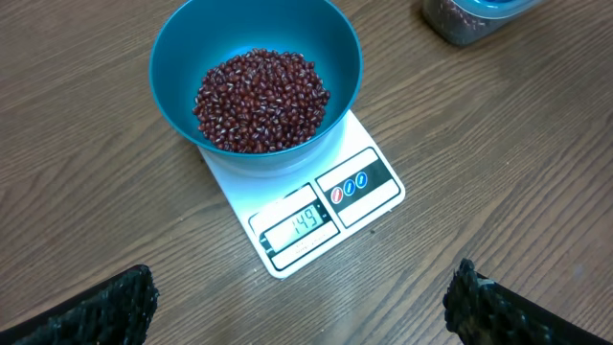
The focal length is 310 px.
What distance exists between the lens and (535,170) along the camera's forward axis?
0.332 meters

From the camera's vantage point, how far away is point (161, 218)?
0.303 meters

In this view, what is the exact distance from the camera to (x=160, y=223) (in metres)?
0.301

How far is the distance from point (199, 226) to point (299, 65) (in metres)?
0.183

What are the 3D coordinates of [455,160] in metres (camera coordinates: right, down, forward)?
(0.158, -0.014, 0.332)

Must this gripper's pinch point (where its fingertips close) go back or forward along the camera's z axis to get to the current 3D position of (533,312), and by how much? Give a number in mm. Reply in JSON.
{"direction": "back", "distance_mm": 28}

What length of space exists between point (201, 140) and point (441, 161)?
0.796ft

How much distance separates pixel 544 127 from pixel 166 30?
0.401 meters

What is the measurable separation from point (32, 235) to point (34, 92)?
0.164 m

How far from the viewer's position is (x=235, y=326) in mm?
274

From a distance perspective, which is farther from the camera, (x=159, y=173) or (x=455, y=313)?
(x=159, y=173)

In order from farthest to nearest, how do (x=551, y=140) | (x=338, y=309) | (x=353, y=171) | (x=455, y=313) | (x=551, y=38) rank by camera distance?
(x=551, y=38) → (x=551, y=140) → (x=353, y=171) → (x=338, y=309) → (x=455, y=313)

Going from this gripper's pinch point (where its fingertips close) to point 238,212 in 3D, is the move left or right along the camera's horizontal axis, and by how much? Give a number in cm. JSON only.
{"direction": "left", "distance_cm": 6.3}

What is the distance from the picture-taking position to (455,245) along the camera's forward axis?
0.302 m

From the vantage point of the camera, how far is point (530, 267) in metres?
0.298

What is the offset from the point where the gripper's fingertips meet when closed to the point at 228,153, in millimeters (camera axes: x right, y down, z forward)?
(-55, -48, 123)

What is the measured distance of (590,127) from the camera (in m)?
0.351

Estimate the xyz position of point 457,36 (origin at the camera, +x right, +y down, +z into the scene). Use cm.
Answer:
(17.4, -16.0, 36.0)

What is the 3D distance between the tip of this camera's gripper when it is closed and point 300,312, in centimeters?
20.5

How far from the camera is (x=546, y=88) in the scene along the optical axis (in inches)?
14.42

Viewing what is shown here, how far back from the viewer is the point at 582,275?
29.7cm

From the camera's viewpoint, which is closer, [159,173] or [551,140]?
[159,173]

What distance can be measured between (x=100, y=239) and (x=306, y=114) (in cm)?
23.0

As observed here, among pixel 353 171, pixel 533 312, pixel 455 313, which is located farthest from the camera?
pixel 353 171

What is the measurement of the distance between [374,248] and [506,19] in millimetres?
290

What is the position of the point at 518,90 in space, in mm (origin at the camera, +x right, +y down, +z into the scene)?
(249, -98, 364)

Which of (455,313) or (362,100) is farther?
(362,100)
